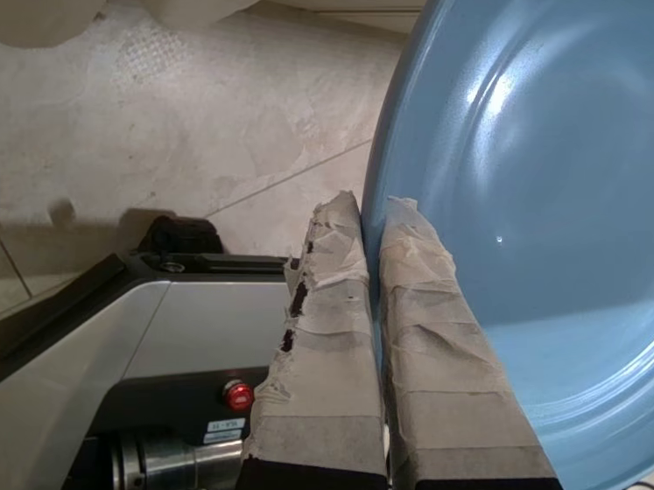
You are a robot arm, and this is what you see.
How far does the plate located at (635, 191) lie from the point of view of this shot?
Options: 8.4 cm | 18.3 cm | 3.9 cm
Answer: 18.3 cm
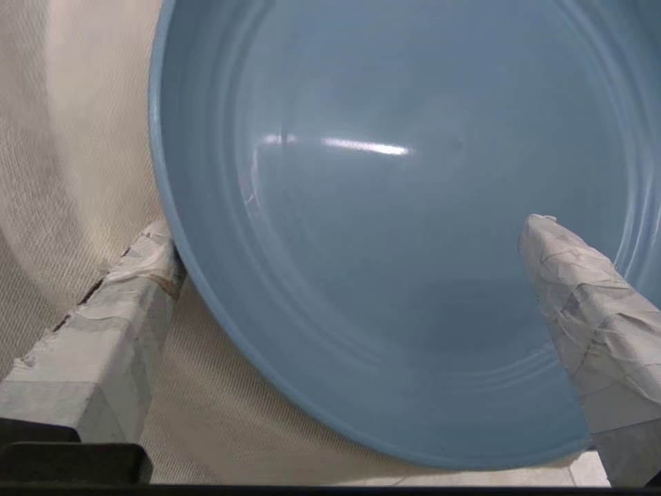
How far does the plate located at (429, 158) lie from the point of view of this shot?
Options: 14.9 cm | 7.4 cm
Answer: 14.9 cm
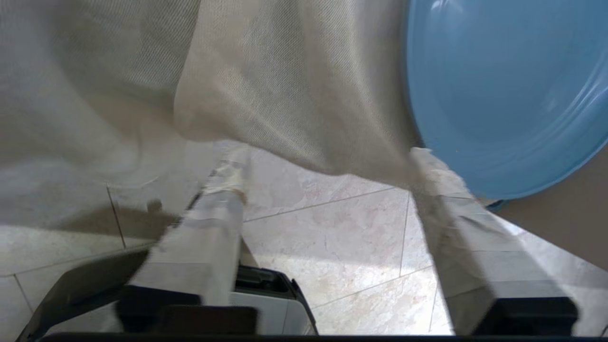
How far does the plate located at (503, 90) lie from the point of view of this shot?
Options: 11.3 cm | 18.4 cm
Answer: 18.4 cm
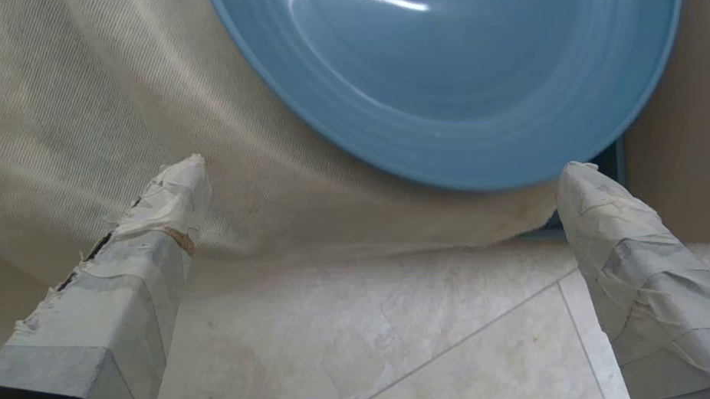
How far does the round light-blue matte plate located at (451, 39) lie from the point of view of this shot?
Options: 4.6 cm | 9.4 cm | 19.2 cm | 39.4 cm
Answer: 19.2 cm
